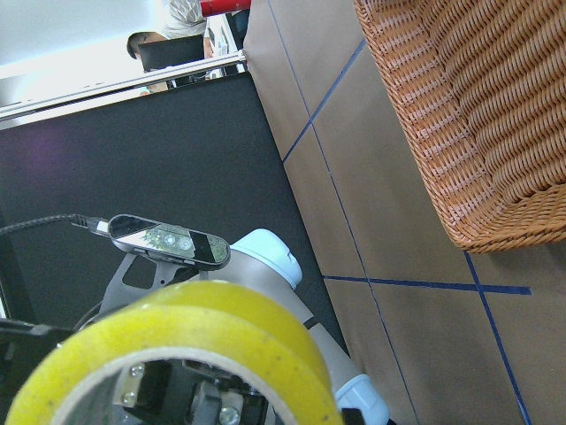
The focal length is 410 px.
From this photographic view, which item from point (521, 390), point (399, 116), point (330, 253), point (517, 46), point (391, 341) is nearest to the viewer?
point (517, 46)

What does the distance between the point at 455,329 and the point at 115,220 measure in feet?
1.815

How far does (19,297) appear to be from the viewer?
1197mm

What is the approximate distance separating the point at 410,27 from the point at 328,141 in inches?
17.18

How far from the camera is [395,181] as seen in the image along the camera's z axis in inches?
26.88

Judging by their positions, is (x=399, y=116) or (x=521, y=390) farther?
(x=521, y=390)

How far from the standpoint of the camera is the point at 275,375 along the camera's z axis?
0.300 ft

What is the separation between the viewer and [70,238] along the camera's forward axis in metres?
1.235

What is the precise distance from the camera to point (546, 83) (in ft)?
1.173

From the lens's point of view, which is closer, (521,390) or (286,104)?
(521,390)

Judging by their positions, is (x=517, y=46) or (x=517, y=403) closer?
(x=517, y=46)

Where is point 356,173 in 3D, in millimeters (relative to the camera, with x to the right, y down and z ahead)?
(146, -76, 821)

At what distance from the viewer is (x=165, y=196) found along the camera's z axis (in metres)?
1.316

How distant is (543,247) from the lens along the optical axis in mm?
427

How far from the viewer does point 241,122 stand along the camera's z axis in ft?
4.520

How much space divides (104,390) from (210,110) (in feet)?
4.351

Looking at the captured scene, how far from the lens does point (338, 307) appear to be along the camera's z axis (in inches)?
50.17

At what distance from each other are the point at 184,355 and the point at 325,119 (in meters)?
0.834

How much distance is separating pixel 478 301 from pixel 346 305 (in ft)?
2.106

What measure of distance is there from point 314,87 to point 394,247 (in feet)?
1.278

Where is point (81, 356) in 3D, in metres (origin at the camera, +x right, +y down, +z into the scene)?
(-0.047, 0.034, 0.095)

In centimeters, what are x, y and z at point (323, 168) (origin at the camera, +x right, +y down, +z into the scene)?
(9.6, -10.4, 100.4)

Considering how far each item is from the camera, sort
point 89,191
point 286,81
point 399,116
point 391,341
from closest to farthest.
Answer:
point 399,116
point 391,341
point 286,81
point 89,191
